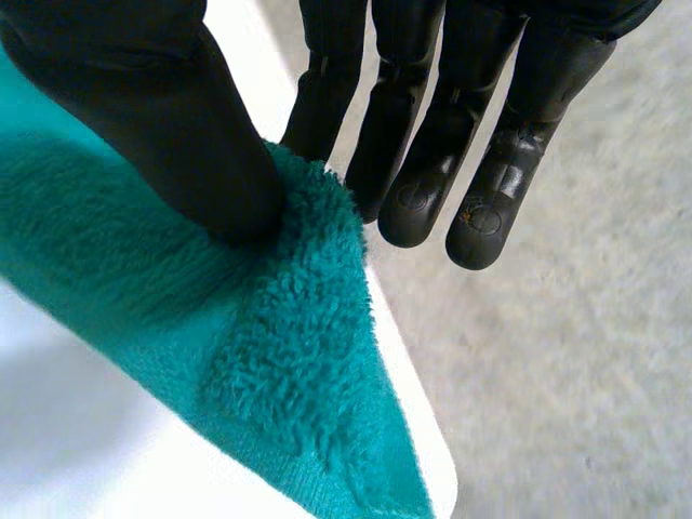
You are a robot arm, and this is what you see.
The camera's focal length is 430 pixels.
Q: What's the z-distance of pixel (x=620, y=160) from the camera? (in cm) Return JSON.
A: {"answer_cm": 57.4}
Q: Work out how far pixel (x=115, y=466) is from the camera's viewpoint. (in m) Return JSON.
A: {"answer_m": 0.303}
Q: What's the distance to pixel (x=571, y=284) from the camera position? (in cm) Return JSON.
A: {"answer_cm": 62.0}
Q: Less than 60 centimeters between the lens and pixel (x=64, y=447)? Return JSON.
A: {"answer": true}
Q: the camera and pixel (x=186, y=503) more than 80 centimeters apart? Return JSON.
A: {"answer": false}
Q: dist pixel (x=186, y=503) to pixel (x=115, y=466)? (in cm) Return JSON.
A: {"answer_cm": 6.7}
